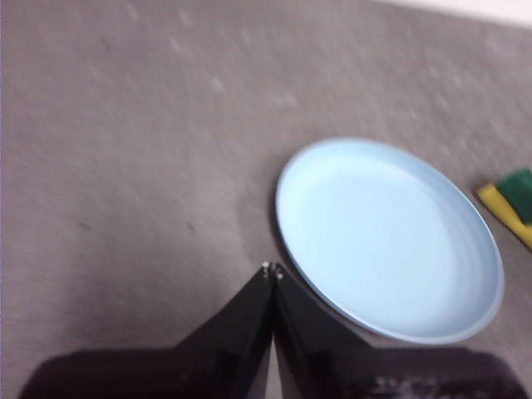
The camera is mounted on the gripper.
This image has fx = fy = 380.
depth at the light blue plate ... 34 centimeters
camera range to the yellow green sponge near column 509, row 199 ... 39 centimeters
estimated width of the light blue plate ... 20 centimeters
